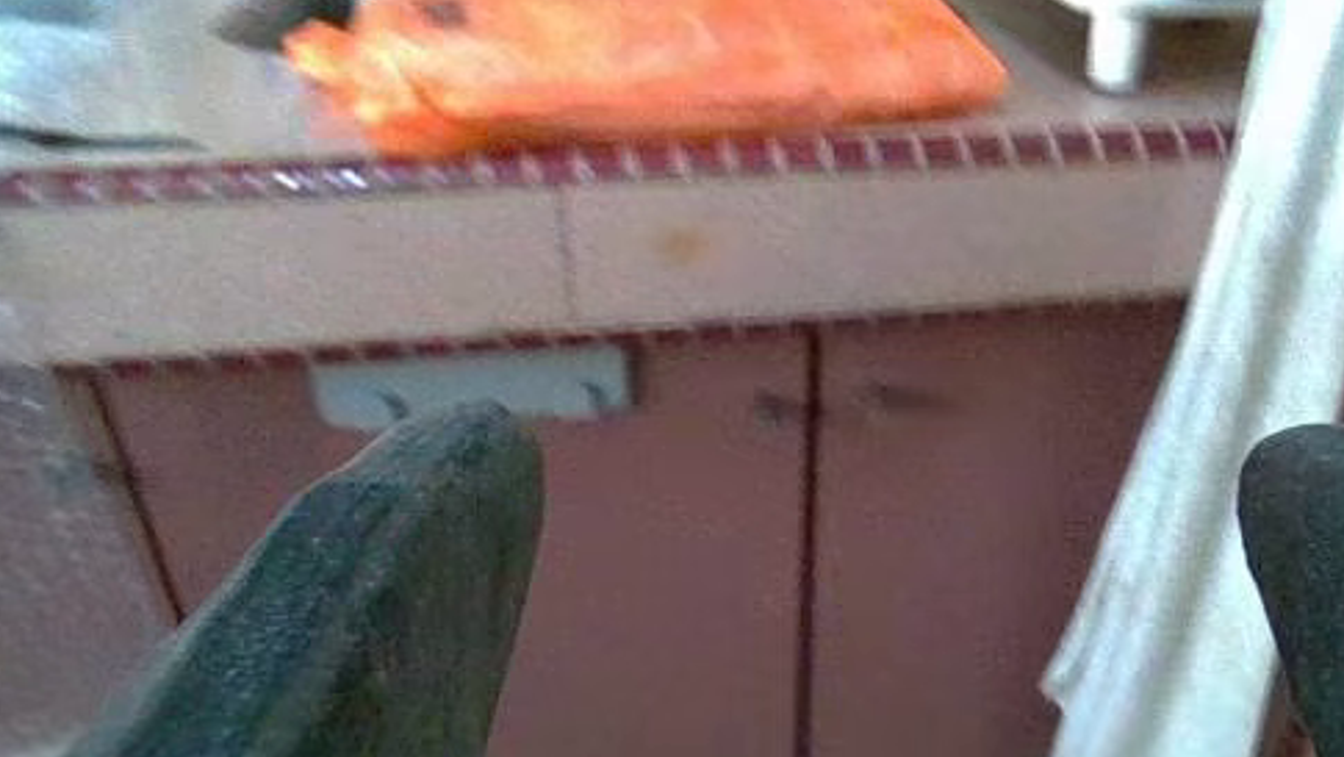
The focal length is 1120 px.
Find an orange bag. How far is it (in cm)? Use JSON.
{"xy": [644, 42], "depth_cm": 43.7}
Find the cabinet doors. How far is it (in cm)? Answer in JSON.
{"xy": [744, 655], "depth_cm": 66.5}
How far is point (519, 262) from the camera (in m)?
0.454
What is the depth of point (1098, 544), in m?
0.661
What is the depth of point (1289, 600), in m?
0.093
